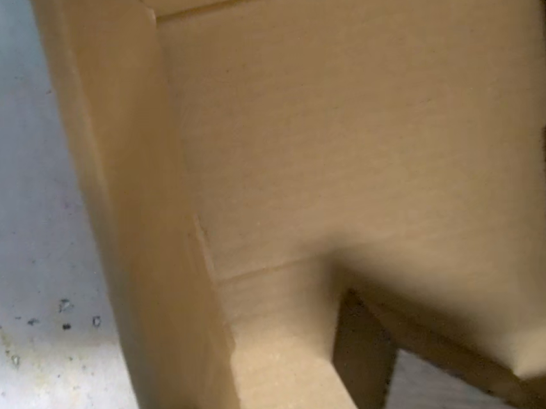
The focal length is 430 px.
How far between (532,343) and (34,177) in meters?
0.162

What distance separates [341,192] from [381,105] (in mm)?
26

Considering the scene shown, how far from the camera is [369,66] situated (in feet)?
0.438

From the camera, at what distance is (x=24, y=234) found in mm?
117

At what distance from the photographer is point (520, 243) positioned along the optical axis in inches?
5.90

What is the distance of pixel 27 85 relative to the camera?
114 millimetres

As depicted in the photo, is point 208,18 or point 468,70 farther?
point 468,70

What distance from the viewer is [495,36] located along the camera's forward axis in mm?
141

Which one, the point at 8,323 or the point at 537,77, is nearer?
the point at 8,323

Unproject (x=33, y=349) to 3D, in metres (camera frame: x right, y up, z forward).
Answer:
(-0.075, -0.042, 0.121)

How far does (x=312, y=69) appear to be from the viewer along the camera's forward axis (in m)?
0.130

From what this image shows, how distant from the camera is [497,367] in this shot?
148 mm

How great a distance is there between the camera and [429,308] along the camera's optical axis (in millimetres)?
146

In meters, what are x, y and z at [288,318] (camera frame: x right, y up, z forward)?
(0.003, -0.033, 0.135)

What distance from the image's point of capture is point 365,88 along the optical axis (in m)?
0.134

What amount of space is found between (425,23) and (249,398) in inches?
4.54

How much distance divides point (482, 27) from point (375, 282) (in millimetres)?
75

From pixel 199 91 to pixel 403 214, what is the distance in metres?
0.071

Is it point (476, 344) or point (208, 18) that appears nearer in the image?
point (208, 18)

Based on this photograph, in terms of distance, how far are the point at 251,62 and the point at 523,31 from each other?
0.079 metres

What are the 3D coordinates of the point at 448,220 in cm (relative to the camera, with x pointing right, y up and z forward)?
(5.1, -0.5, 14.5)
